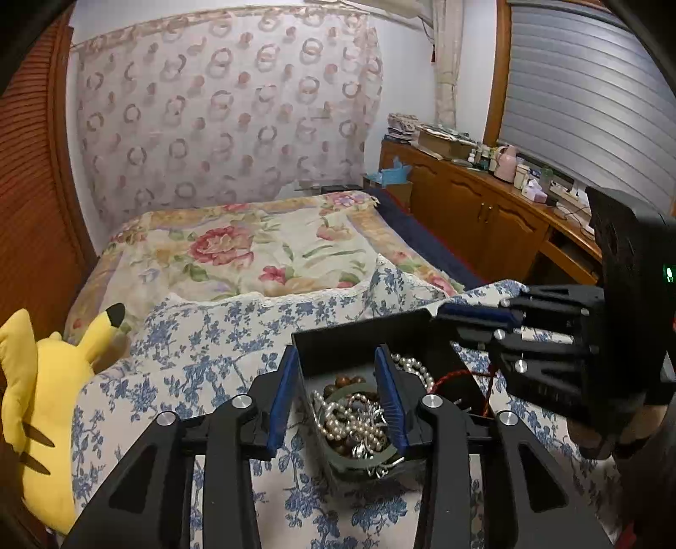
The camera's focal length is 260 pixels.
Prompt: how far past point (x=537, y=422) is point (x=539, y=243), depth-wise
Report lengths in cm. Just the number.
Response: 80.4

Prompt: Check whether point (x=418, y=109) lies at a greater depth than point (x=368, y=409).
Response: Yes

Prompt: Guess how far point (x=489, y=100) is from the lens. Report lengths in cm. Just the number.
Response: 127.2

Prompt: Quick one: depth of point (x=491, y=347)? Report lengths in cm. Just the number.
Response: 12.6

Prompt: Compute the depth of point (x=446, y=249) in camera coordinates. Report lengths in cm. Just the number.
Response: 99.7

